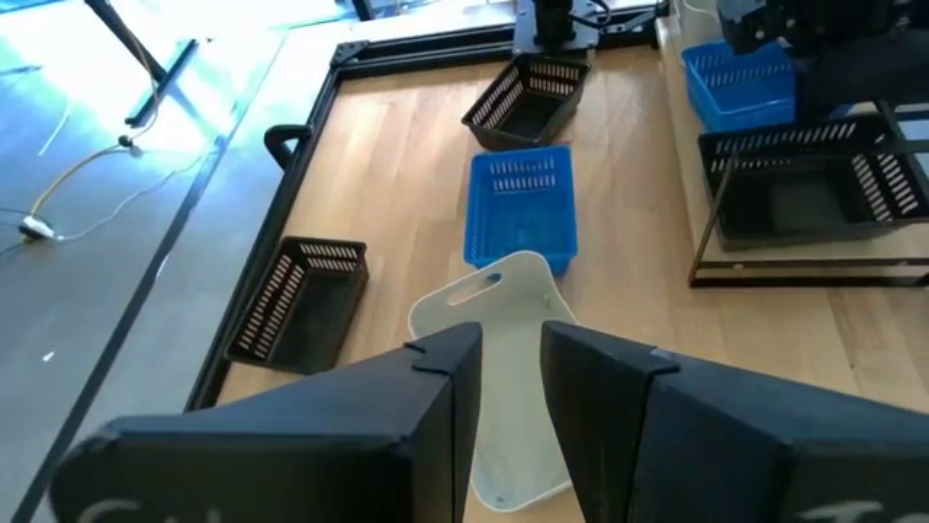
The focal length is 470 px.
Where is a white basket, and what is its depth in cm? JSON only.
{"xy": [504, 297], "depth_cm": 49.3}
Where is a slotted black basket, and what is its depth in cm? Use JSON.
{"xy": [807, 196], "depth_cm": 45.1}
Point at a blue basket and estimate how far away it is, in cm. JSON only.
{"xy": [520, 191], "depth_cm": 59.9}
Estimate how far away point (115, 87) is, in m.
3.060
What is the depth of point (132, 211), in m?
2.292
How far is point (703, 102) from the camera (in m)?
0.511
